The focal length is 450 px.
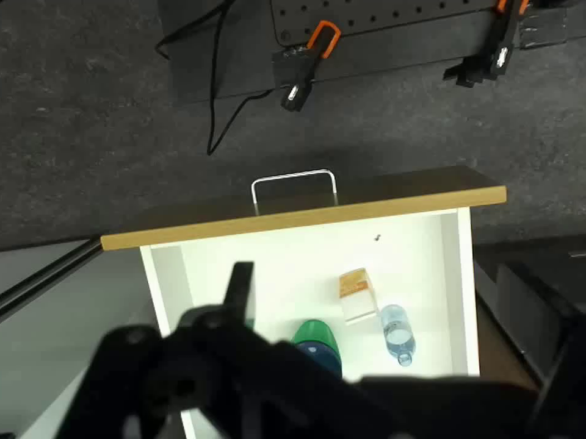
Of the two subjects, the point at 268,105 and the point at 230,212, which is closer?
the point at 230,212

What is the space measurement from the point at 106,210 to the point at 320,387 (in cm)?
154.2

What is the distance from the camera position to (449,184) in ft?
1.666

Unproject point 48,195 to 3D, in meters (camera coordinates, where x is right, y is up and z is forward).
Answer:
(-0.828, 0.082, 1.505)

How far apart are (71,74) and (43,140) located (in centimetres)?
24.3

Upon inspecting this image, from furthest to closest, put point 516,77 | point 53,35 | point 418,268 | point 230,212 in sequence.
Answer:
1. point 53,35
2. point 516,77
3. point 418,268
4. point 230,212

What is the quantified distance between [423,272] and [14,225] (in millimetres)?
1479

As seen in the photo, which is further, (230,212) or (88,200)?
(88,200)

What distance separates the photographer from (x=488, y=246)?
51.77 inches

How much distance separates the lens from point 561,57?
3.869 ft

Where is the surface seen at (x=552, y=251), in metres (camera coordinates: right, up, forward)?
(0.656, -0.081, 1.142)

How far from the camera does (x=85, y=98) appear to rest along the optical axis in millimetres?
1403

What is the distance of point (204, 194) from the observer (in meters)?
1.425

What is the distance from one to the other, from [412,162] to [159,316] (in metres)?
0.935

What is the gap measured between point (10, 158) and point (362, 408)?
1.723 metres

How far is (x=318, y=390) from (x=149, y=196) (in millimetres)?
1457

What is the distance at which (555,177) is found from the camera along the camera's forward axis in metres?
1.255

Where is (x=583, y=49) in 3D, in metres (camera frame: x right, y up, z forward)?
(0.748, 0.440, 1.168)

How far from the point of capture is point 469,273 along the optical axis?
517 mm

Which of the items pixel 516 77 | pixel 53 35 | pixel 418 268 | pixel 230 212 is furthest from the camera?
pixel 53 35

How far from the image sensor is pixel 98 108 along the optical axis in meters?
1.405

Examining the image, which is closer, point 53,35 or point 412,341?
point 412,341

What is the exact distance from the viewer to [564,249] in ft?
3.730
